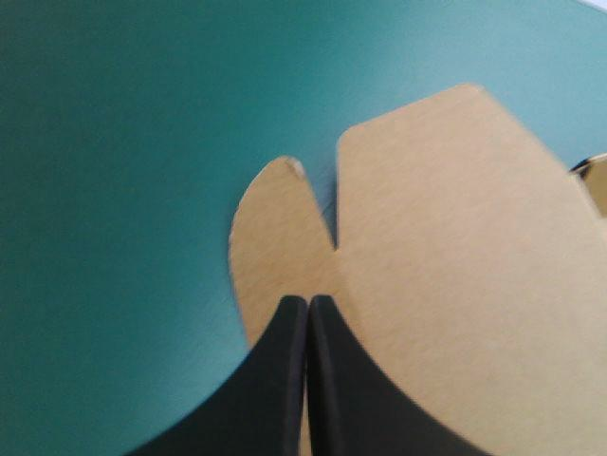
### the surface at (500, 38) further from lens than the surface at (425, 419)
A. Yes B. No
A. Yes

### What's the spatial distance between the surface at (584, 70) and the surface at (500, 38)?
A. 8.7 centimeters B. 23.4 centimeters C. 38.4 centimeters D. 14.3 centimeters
A. 8.7 centimeters

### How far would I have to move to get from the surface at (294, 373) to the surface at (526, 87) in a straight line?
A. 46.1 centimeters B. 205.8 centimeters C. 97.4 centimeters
A. 46.1 centimeters

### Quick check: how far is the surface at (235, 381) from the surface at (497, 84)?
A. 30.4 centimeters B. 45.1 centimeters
B. 45.1 centimeters

